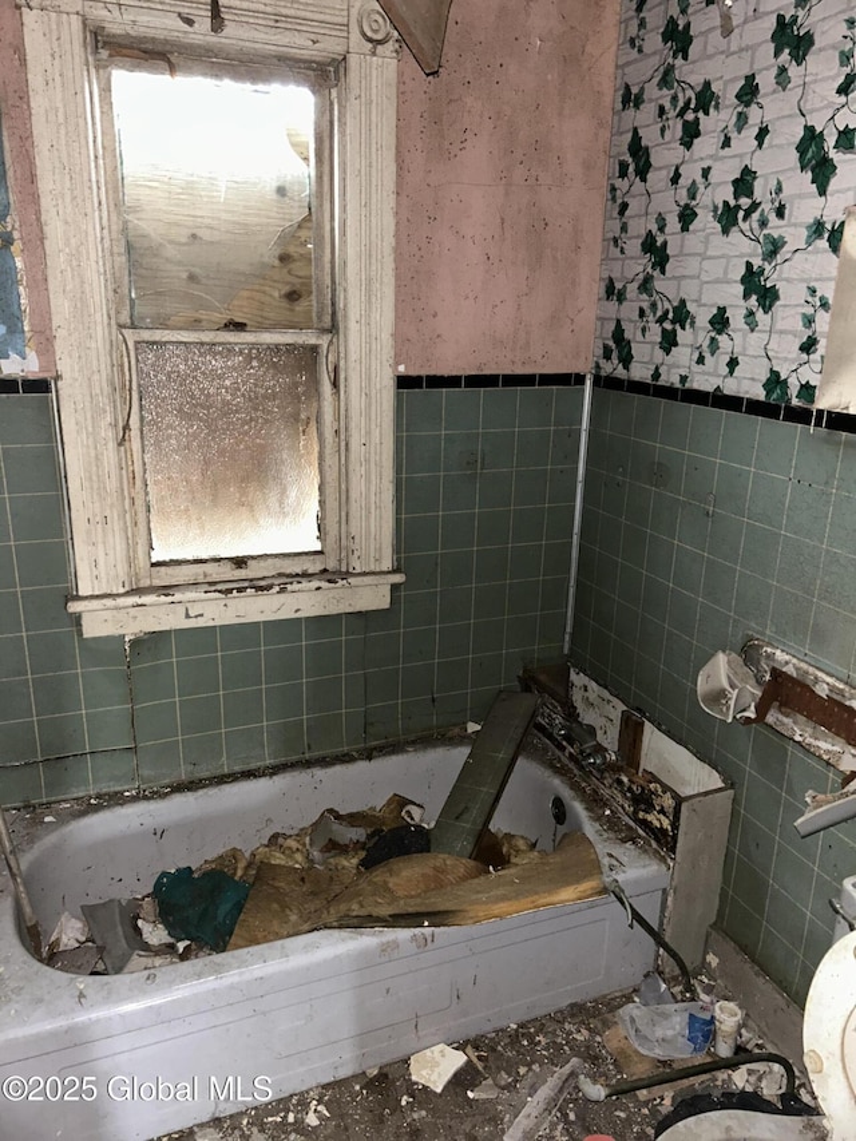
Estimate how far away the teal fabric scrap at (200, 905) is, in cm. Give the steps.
Edges: (151, 893), (248, 893)
Real span ~ 30.8 cm
Apparent span = 248 - 151 = 97 px
Focal length ~ 810 px
Distance = focal length * real span / apparent span = 810 * 30.8 / 97 = 257.2 cm
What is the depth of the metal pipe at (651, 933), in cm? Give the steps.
Edges: (607, 882), (695, 992)
Real span ~ 40.1 cm
Apparent span = sqrt((695 - 607)**2 + (992 - 882)**2) = 141 px
Distance = focal length * real span / apparent span = 810 * 40.1 / 141 = 230.4 cm
